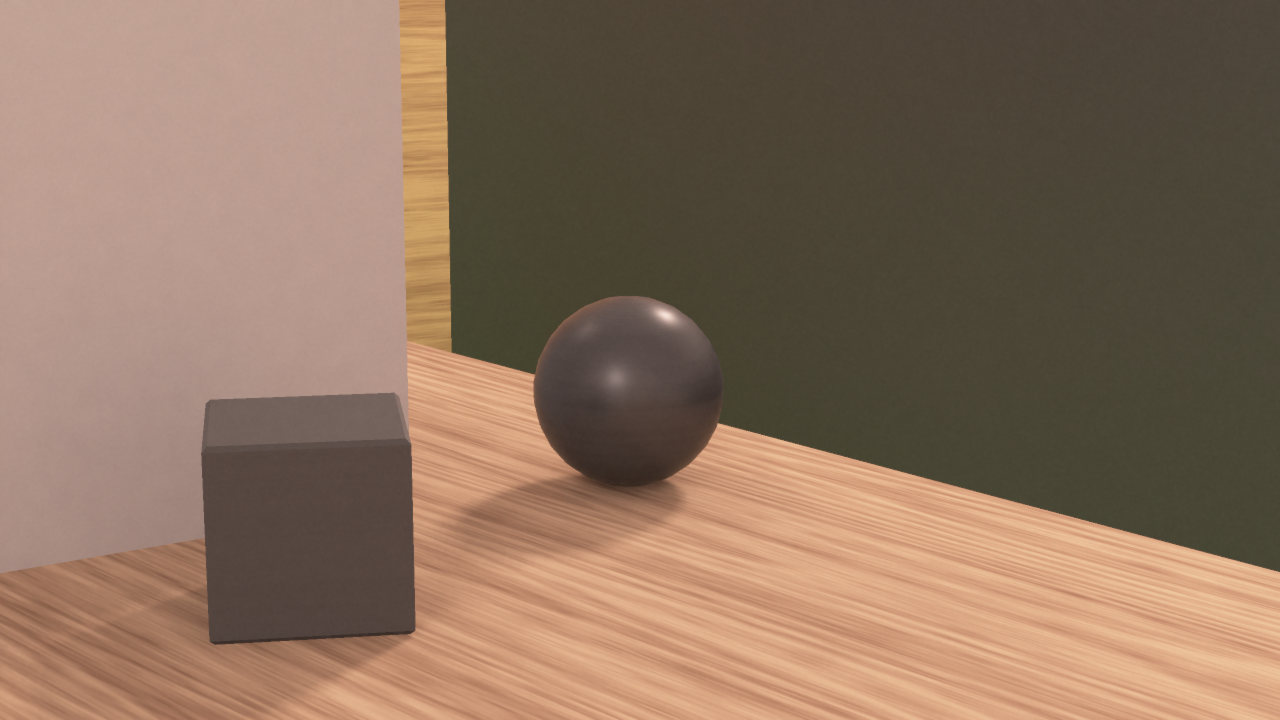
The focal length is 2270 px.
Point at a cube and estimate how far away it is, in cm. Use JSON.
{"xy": [308, 518], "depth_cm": 47.2}
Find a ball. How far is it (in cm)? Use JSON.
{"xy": [628, 390], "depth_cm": 56.7}
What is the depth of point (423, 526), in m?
0.559
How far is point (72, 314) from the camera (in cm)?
52.1
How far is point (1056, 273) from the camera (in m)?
1.006
